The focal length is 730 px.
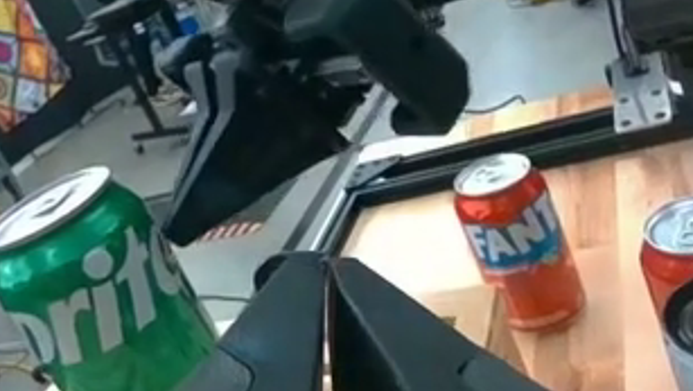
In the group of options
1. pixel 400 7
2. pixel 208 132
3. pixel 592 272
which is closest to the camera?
pixel 400 7

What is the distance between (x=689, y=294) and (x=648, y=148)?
454 millimetres

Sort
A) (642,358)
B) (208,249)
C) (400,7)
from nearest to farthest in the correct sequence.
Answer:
(400,7), (642,358), (208,249)

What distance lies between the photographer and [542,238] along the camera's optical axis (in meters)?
0.522

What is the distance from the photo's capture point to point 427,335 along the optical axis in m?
0.080

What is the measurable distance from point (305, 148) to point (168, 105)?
195.45 inches

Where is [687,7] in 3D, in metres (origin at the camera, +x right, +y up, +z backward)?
(0.283, 0.158, -0.642)

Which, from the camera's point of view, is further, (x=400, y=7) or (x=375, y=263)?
(x=375, y=263)

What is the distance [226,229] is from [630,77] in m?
2.497

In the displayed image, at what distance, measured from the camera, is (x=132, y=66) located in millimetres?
4815

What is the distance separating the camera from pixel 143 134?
4818mm

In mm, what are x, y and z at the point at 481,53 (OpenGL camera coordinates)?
(675, 726, -3790)

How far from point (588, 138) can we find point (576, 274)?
9.26 inches

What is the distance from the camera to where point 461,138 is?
891 mm

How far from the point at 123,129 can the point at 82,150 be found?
32.8cm

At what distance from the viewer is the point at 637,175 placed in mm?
694

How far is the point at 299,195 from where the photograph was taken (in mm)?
3199

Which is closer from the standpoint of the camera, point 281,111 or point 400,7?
point 400,7

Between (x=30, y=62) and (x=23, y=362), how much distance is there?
3.363 m

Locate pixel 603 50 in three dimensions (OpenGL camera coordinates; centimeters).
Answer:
(109.1, 62.4, -325.7)

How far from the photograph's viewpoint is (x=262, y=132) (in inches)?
11.43

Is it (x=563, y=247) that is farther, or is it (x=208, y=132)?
(x=563, y=247)

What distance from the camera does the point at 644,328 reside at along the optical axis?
525 millimetres
